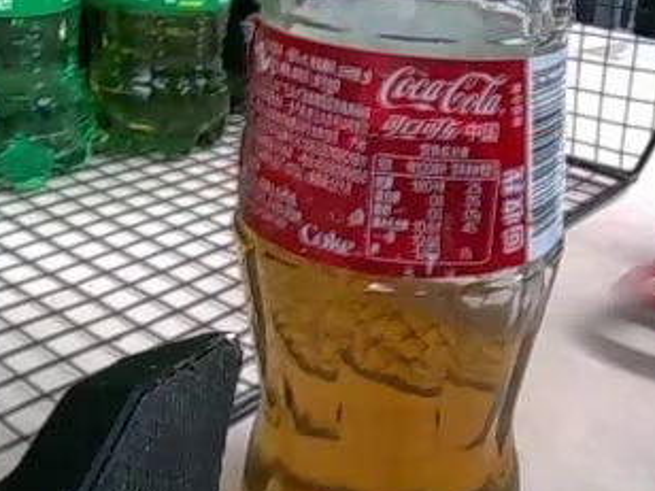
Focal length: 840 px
Find the distance between the point at x=190, y=413 and the camera. Write numbers in words. nine centimetres
Of the point at x=28, y=156 and the point at x=556, y=215, which is a longer way from the camera? the point at x=28, y=156
Depth check: is the point at x=466, y=181 in front of the point at x=213, y=428 from the camera's point of view? True or false? false
what depth is the point at x=194, y=417 at
Write numbers in words. nine centimetres
Q: distance between the point at x=213, y=428 and the point at x=466, y=181? Write numbers in words. six centimetres
How far back from the lens is the point at x=162, y=154? Write numbers in words. thirty-nine centimetres
